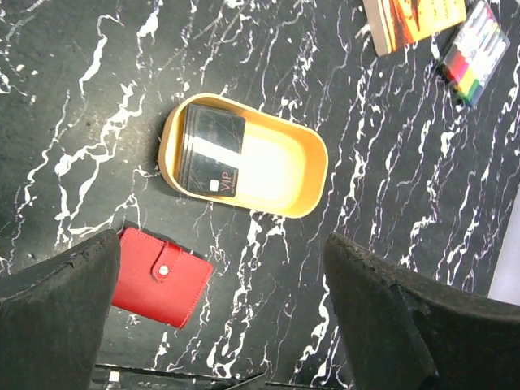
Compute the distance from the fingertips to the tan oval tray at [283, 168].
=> 29.2 cm
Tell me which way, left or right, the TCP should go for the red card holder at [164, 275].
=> left
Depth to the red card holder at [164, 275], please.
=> 35.8 cm
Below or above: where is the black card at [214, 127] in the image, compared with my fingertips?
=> above
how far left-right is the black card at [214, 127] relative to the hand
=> left: 1.0 cm
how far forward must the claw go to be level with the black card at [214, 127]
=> 20.3 cm
